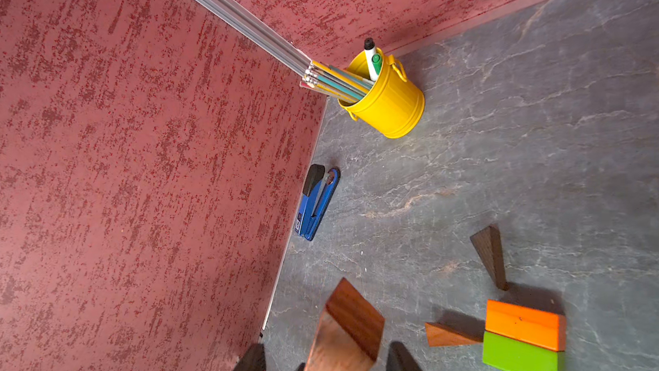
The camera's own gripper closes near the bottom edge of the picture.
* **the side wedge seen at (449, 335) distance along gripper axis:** 157 mm.
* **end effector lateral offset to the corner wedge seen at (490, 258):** Right: 184 mm.
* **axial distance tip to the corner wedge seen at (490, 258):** 185 mm.
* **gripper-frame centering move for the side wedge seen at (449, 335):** Right: 144 mm and down: 178 mm.
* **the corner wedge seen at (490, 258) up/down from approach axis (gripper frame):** Down: 97 mm.
